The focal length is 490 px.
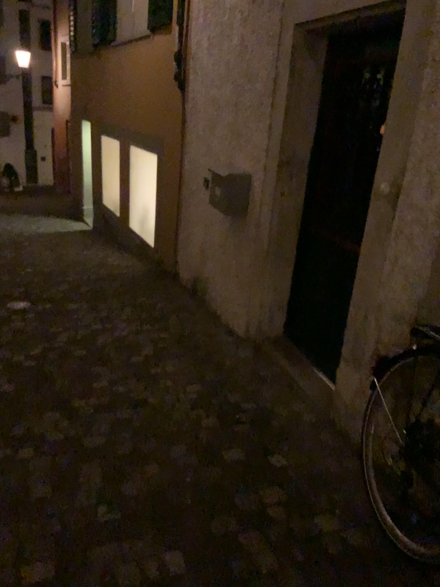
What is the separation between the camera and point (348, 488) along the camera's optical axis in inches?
77.6

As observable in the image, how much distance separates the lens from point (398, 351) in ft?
6.17

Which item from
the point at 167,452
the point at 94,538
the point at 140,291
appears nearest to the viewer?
the point at 94,538

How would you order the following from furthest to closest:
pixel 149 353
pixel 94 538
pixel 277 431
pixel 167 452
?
1. pixel 149 353
2. pixel 277 431
3. pixel 167 452
4. pixel 94 538

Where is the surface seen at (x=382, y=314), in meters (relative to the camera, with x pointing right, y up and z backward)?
(0.67, -0.11, -2.00)

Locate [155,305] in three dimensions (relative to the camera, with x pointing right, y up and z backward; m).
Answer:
(-0.56, -0.16, -4.32)

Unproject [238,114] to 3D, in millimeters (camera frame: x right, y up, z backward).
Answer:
(135, 1212, -3439)

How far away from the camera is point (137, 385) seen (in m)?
2.79

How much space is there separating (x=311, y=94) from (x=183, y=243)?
243cm

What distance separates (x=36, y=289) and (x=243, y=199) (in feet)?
7.98

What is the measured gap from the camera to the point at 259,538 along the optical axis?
66.1 inches

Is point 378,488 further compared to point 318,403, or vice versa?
point 318,403

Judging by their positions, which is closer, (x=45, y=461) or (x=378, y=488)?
(x=378, y=488)

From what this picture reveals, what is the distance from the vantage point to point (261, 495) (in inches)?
74.5

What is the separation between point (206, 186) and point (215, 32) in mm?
1449

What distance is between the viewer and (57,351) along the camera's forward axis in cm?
321

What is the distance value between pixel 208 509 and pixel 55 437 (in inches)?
33.2

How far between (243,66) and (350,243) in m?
1.60

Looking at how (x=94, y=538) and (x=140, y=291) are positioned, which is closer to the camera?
(x=94, y=538)

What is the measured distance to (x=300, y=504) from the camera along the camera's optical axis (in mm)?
1856

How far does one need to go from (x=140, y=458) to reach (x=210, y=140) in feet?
9.15

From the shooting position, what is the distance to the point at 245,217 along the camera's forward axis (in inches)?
132

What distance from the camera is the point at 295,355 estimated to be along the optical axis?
3.17m
